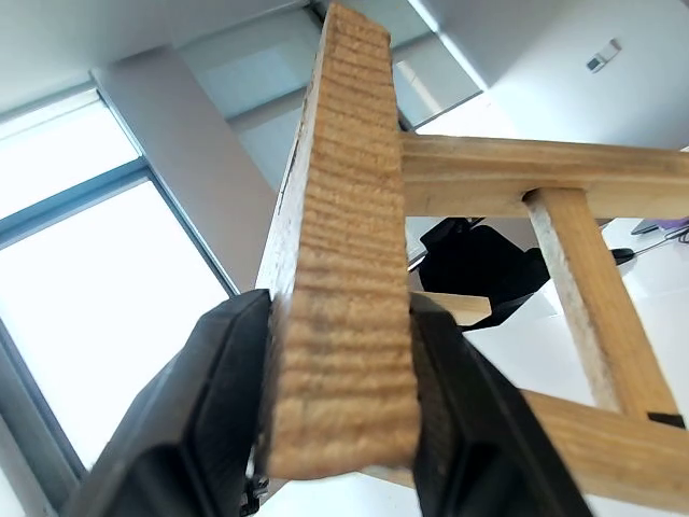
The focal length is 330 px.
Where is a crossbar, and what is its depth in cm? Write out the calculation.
Pixel: (582, 291)
Edge pixels: (566, 318), (626, 292)
Span in pixels = √((626 - 566)² + (318 - 292)²) = 65 px
Real span ≈ 2.4 cm
Depth = focal length · real span / span in pixels = 330 · 2.4 / 65 = 12.2 cm
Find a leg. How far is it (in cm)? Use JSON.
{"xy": [538, 172], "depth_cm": 13.6}
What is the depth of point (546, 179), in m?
0.139
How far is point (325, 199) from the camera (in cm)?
8.6
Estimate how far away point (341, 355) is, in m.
0.067
